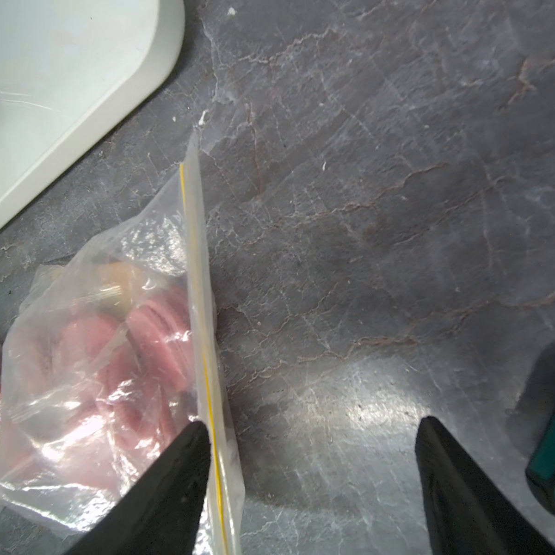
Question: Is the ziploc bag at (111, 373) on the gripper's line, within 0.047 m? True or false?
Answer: false

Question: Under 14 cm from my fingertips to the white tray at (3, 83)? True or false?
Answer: false

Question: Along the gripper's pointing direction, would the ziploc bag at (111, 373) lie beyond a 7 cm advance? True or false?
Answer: false

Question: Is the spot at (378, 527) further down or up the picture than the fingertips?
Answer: down

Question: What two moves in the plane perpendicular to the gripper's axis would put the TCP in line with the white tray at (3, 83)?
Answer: 0.228 m to the left; 0.099 m up

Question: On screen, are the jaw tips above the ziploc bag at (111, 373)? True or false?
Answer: false

